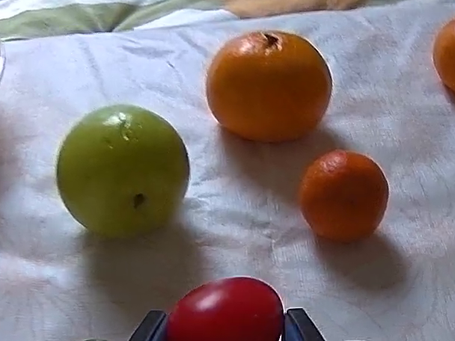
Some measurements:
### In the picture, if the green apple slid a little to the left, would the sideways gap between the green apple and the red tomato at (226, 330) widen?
yes

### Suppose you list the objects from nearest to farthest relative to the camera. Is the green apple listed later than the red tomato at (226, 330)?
yes

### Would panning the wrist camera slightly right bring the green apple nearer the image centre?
no

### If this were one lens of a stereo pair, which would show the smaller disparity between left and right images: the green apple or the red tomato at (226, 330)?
the green apple

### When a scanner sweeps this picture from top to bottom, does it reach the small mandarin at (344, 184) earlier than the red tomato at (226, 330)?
yes

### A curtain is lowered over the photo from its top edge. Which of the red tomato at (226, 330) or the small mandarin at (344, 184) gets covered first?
the small mandarin

